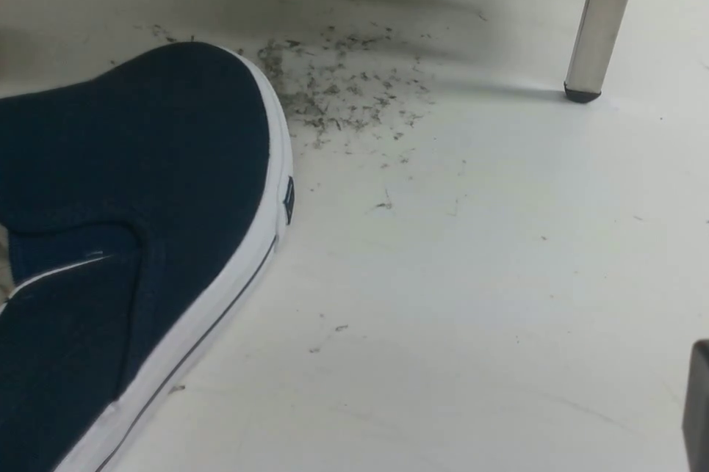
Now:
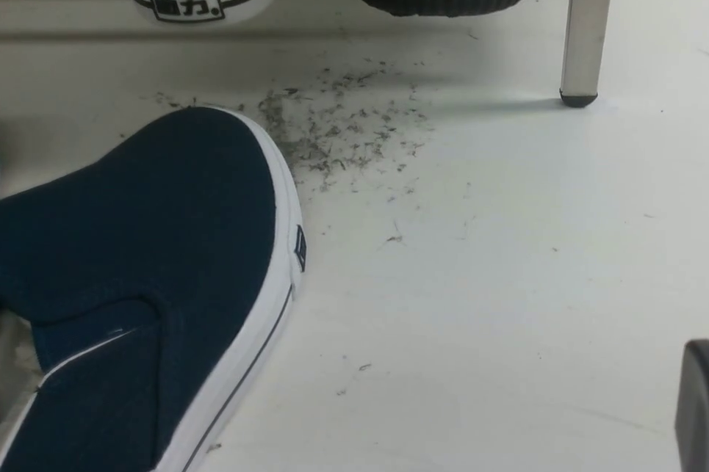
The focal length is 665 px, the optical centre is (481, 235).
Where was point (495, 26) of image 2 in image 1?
[506, 11]
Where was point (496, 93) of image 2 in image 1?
[500, 77]
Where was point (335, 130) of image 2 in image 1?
[334, 89]
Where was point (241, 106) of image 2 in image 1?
[240, 51]
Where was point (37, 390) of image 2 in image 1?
[7, 300]
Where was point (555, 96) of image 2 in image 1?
[559, 88]
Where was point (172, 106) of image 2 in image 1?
[168, 40]
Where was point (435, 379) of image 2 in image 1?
[411, 349]
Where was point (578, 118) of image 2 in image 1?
[579, 113]
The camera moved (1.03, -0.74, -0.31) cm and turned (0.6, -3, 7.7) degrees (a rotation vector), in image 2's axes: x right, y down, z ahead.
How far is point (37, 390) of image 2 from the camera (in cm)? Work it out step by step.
In image 1: (7, 300)
Lens distortion: small
Without the rotation = (7, 300) rotated by (-0.6, 3, -7.7) degrees = (70, 363)
Parallax in x = 70 - 37 = 33 px
Pixels from centre = 70 - 481 = -411 px
Depth = (focal length × move right - pixels from centre × move ahead) / parallax = (665 × 1.03 - (-411) × (-0.31)) / 33 = (684.95 - 127.41) / 33 = 557.54 / 33 = 16.9 cm
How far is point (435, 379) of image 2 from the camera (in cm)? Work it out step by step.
In image 1: (411, 349)
Lens distortion: small
Without the rotation = (411, 349) rotated by (-0.6, 3, -7.7) degrees = (462, 362)
Parallax in x = 462 - 435 = 27 px
Pixels from centre = 462 - 481 = -19 px
Depth = (focal length × move right - pixels from centre × move ahead) / parallax = (665 × 1.03 - (-19) × (-0.31)) / 27 = (684.95 - 5.89) / 27 = 679.06 / 27 = 25.2 cm
